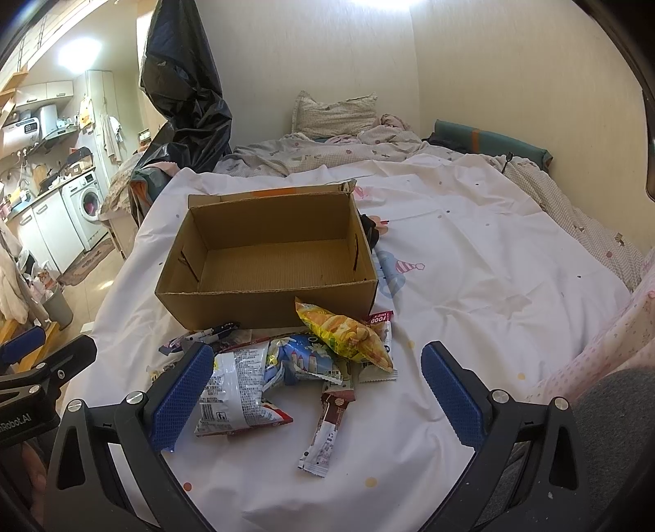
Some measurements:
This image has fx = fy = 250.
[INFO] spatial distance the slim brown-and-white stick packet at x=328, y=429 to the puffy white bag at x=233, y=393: 10 centimetres
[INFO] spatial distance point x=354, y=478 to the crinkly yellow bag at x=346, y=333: 14 centimetres
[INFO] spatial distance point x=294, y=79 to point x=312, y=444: 185 centimetres
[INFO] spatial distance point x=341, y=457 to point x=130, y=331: 37 centimetres
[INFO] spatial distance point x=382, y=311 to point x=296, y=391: 16 centimetres
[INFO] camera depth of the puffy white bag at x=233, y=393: 19 centimetres
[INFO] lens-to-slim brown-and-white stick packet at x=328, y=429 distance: 21 centimetres
